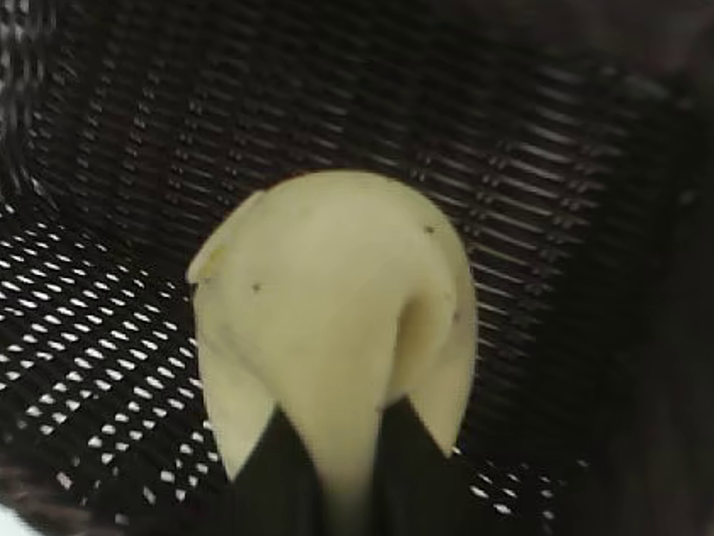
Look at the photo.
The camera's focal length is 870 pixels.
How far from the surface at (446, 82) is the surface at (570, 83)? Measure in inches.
About 1.2 inches.

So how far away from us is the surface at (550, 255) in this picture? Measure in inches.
Looks like 8.8 inches.

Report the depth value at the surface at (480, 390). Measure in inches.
Approximately 9.4 inches.

